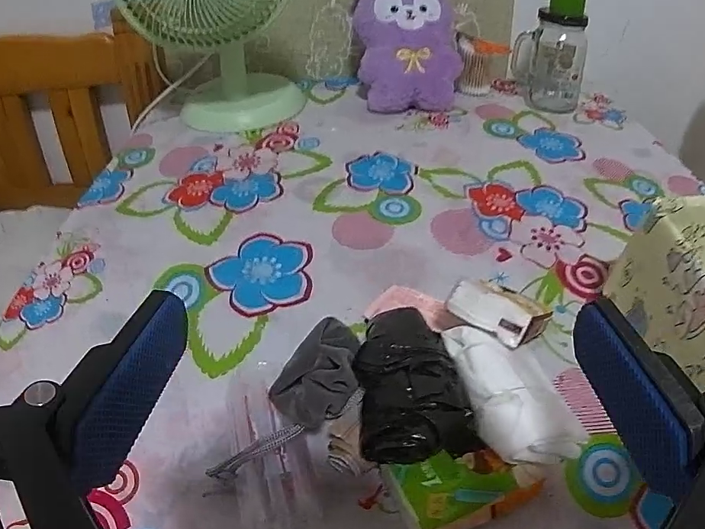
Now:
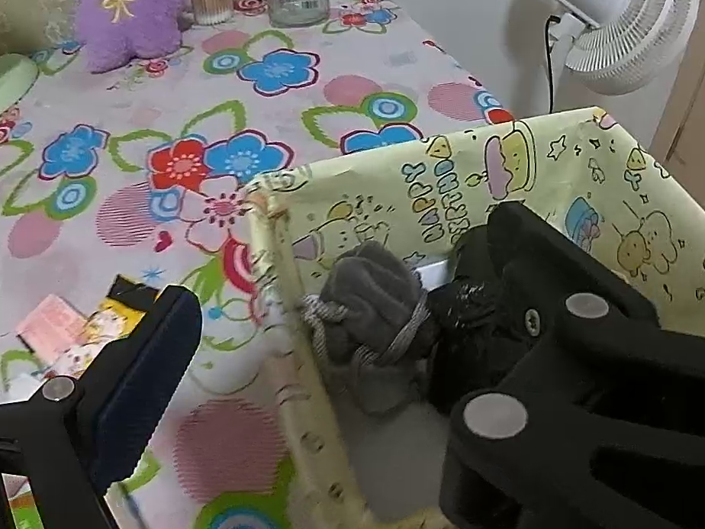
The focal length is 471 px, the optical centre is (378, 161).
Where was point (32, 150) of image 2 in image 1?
[330, 162]
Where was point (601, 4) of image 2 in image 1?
out of view
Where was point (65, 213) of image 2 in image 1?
[393, 220]
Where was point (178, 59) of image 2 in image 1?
[456, 118]
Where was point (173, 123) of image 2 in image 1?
[476, 168]
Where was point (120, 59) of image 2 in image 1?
[402, 105]
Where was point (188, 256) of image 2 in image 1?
[527, 268]
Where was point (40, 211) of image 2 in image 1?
[363, 214]
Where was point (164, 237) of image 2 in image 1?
[503, 251]
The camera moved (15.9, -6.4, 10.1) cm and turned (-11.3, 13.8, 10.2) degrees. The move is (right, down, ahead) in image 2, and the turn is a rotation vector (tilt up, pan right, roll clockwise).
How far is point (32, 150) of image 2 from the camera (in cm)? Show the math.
In image 1: (330, 162)
Lens distortion: too large to triangulate
Depth ≈ 36.3 cm
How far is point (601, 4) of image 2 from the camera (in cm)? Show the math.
In image 1: out of view, so can't triangulate
Depth ≈ 63.3 cm
